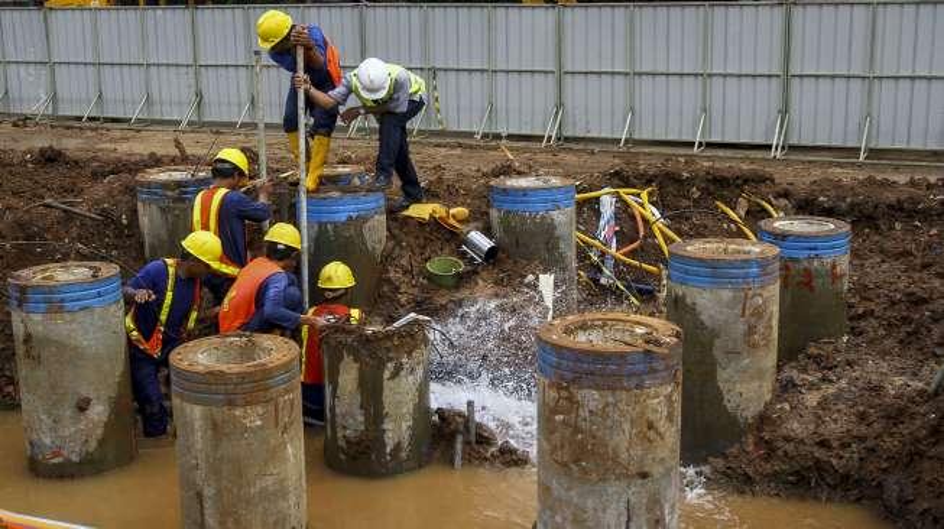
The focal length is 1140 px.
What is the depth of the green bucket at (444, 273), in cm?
1025.8
